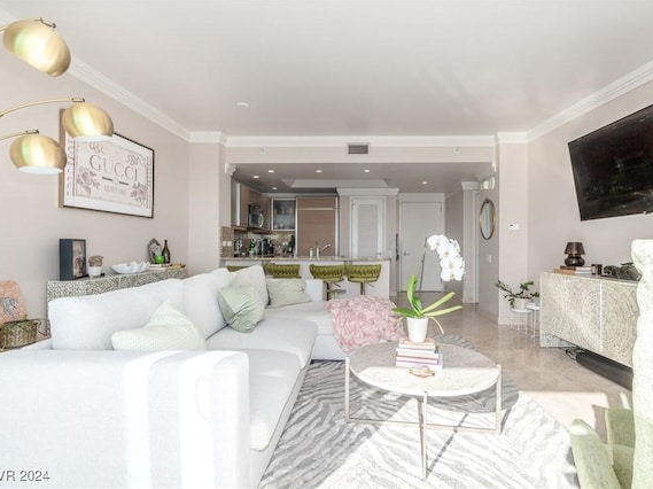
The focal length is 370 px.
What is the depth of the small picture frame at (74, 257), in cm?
289.8
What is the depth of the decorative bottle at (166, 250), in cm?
426.8
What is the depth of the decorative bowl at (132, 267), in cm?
343.9
